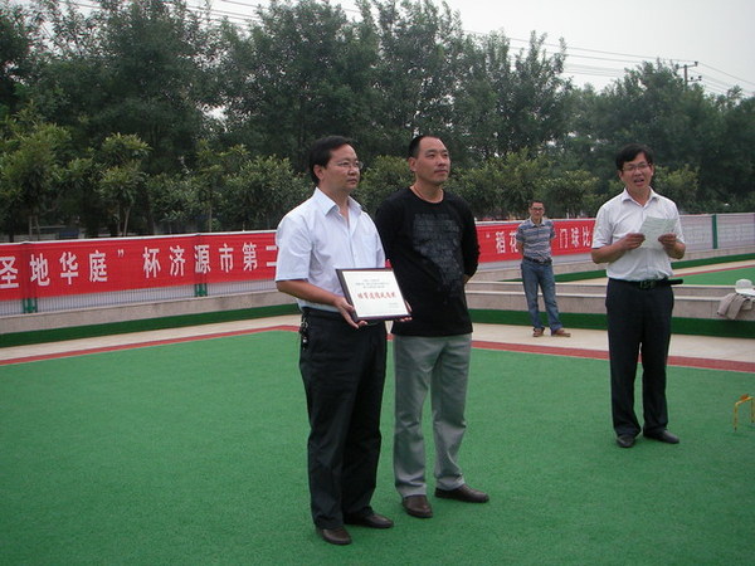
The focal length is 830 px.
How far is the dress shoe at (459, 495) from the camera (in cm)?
407.5
